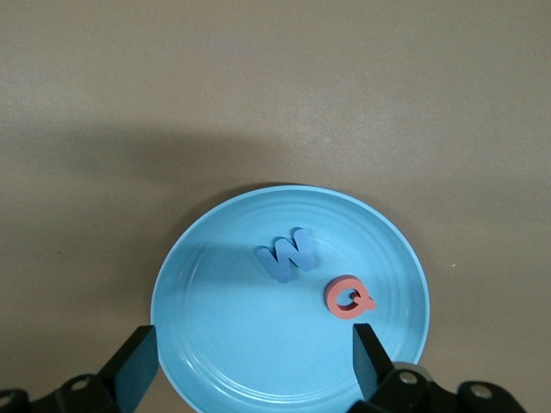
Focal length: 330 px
> Give the horizontal offset in the image from the fingertips to the blue plate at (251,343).
8 millimetres to the left
> Along the line the hand is pointing, how far ahead of the fingertips does the blue plate lie?
about 88 millimetres
